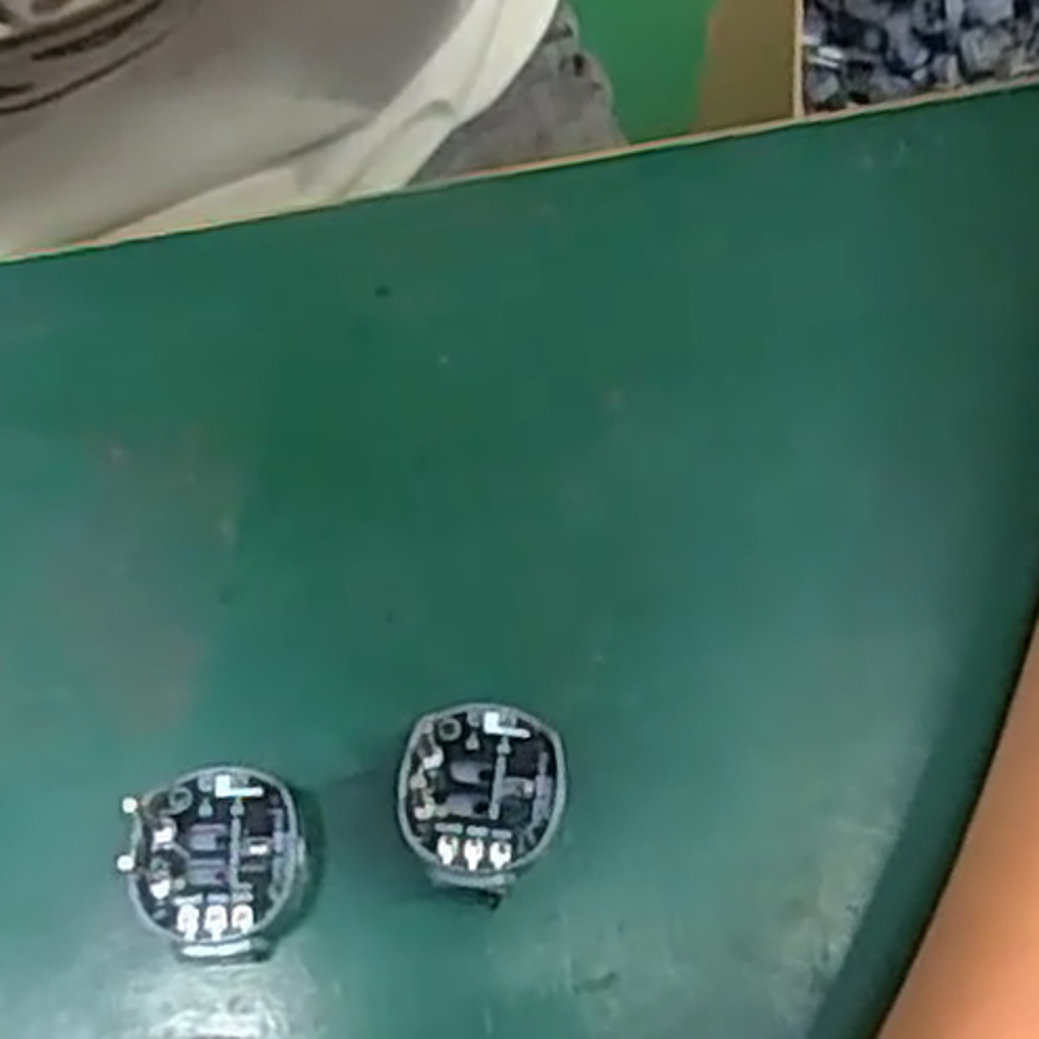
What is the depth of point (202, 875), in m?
0.23
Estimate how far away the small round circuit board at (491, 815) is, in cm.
23.6
